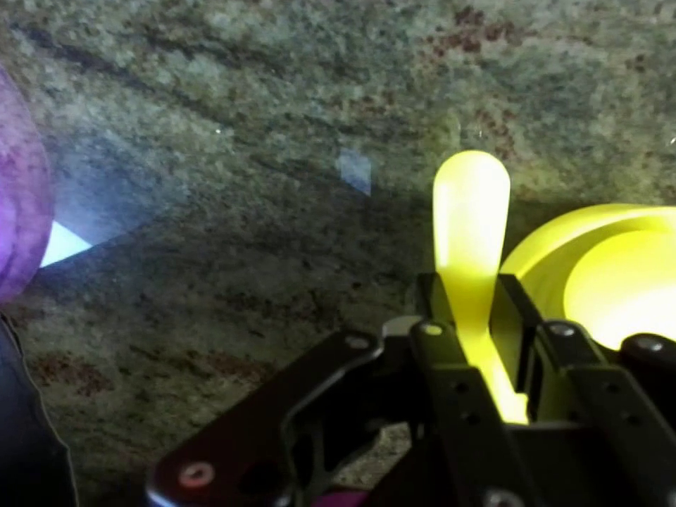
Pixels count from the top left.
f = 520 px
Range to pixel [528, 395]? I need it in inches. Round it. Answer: 5 inches
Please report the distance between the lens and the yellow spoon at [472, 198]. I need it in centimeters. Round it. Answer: 15 centimeters
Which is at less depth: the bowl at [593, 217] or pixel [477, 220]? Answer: pixel [477, 220]
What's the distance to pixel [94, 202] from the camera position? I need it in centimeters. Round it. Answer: 24 centimeters
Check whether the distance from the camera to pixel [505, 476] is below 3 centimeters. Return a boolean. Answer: false
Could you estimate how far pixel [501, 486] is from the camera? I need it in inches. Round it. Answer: 3 inches
